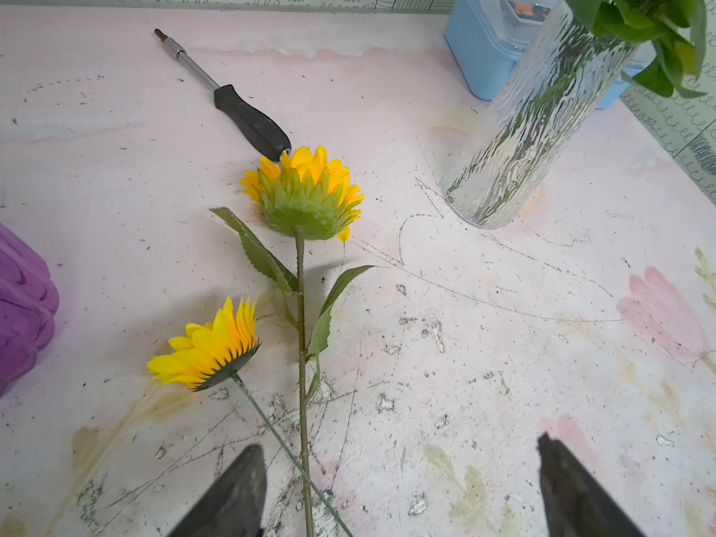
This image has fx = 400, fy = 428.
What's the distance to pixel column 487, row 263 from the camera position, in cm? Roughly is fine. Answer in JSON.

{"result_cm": 38}

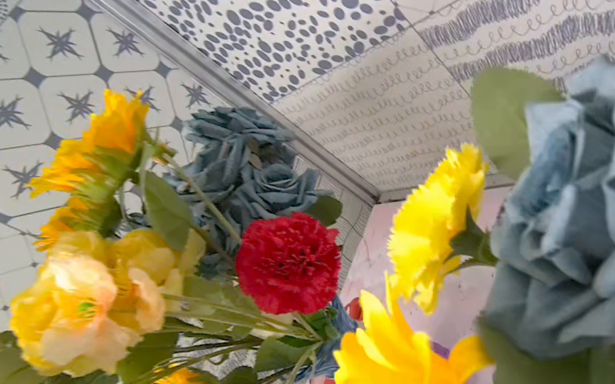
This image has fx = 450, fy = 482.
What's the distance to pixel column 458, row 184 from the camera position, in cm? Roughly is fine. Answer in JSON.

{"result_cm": 18}

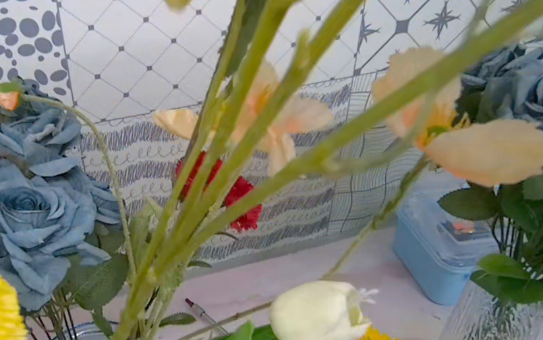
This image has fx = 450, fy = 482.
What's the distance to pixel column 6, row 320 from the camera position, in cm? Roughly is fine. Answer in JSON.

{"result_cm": 14}

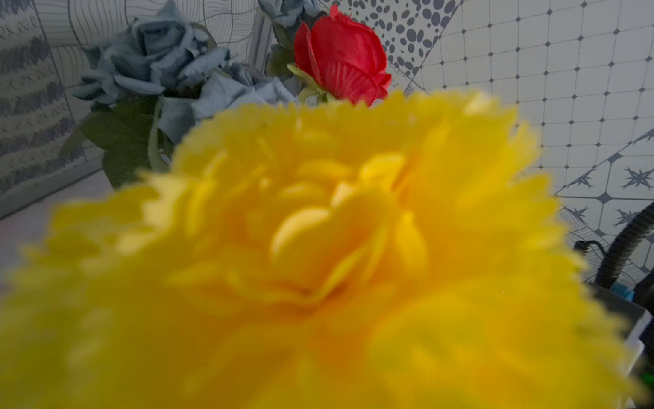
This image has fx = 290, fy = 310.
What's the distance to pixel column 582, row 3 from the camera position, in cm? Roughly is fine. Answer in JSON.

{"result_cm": 38}

